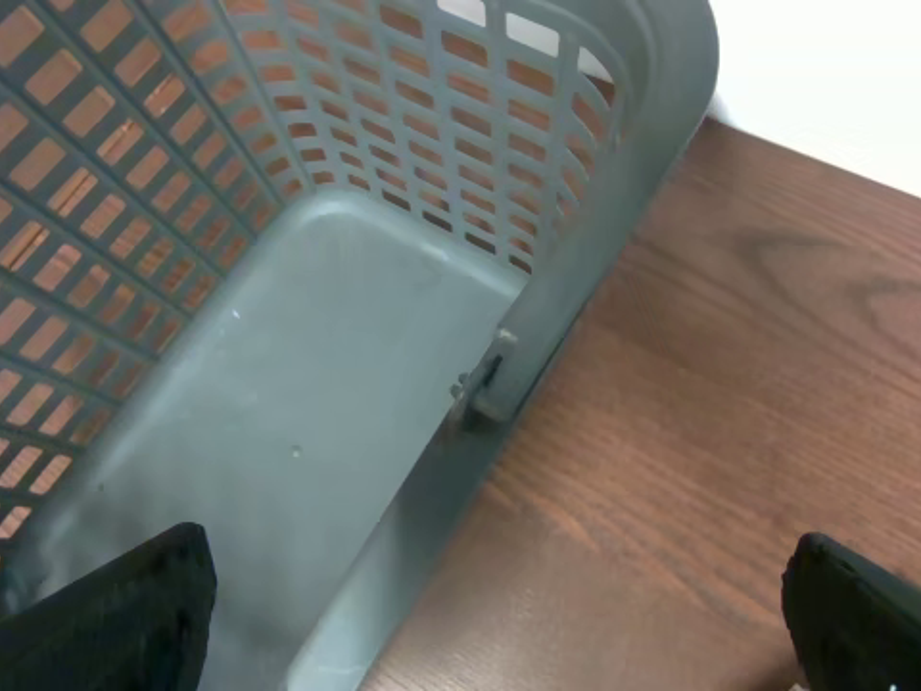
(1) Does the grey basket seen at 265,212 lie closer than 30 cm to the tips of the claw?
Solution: Nope.
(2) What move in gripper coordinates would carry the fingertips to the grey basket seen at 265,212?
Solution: 17.5 cm left, then 3.8 cm down, then 37.4 cm forward.
